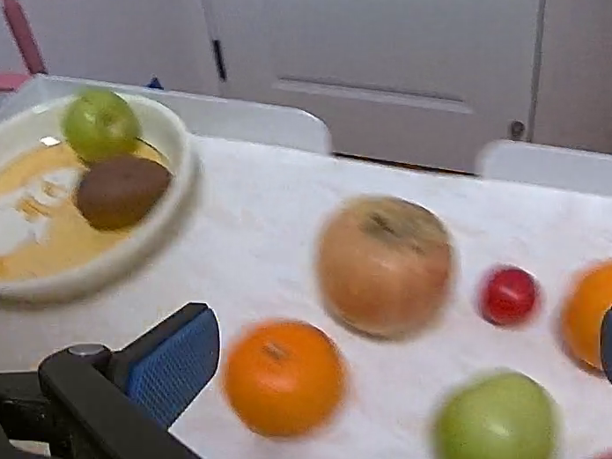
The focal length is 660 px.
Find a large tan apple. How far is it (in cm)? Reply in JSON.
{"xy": [384, 265], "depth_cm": 30.6}
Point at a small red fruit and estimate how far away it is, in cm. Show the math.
Pixel: (509, 294)
Edges: (478, 296), (539, 296)
Size in the image = 539 - 478 = 61 px
True size ≈ 3.2 cm
Depth = focal length · true size / size in the image = 660 · 3.2 / 61 = 34.6 cm
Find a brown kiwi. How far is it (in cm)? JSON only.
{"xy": [124, 190], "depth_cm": 38.2}
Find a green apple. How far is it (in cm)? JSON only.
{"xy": [99, 122], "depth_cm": 42.6}
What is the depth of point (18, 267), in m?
0.37
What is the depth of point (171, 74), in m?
1.47
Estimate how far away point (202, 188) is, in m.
0.44
